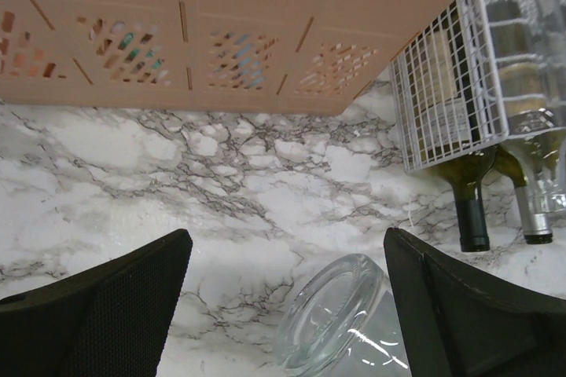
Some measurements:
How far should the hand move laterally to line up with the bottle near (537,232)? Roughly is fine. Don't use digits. Right: twenty-eight centimetres
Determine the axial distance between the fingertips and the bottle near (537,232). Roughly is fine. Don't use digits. Thirteen centimetres
